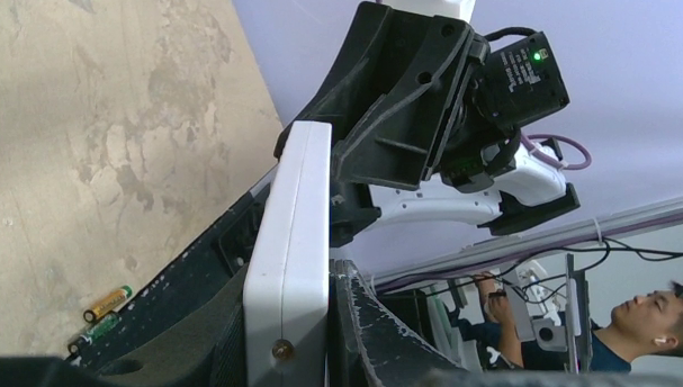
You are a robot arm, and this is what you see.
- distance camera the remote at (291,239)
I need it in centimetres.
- ~12.8 cm
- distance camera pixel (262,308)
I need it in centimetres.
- ~10.3 cm
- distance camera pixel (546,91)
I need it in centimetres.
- ~33.4 cm
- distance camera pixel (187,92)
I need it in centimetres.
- ~54.9 cm
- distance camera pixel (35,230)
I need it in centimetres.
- ~31.9 cm
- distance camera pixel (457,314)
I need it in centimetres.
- ~188.0 cm
